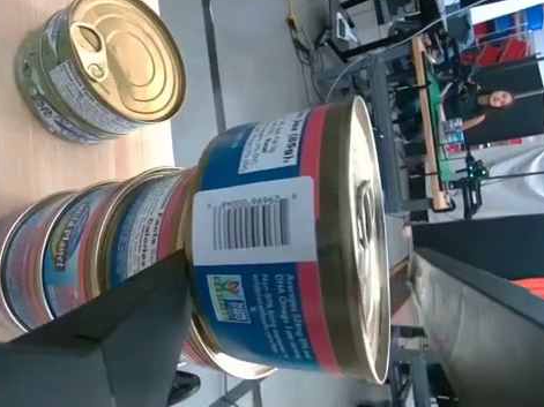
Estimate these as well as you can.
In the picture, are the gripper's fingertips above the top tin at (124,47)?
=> No.
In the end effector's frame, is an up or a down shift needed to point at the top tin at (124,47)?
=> Up.
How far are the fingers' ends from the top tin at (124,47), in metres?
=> 0.190 metres.
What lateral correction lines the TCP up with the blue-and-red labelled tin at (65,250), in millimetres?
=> 91 millimetres to the left.
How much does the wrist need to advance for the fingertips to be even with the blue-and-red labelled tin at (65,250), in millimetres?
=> 32 millimetres.
